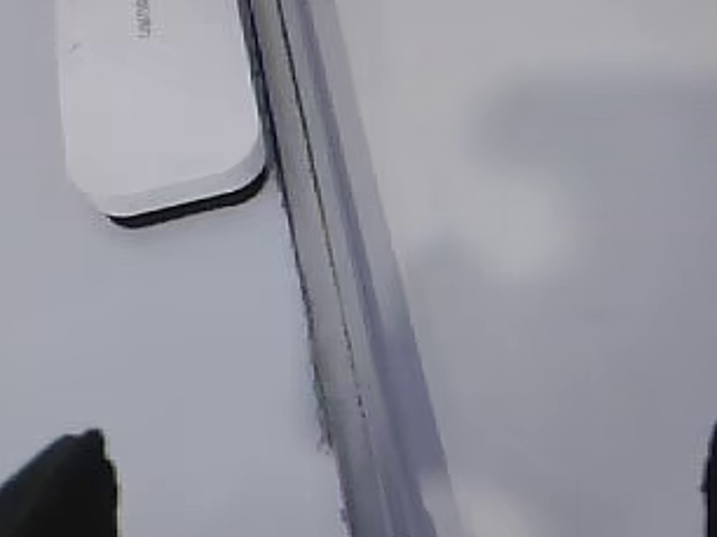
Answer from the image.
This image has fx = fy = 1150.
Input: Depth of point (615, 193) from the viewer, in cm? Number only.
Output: 35.9
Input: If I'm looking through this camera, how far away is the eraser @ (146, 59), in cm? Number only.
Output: 38.2
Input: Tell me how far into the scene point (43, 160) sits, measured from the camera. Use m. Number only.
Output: 0.393
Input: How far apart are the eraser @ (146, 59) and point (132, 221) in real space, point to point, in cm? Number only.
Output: 5.5
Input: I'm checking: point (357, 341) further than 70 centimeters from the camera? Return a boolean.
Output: False
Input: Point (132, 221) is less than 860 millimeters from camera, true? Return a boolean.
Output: True
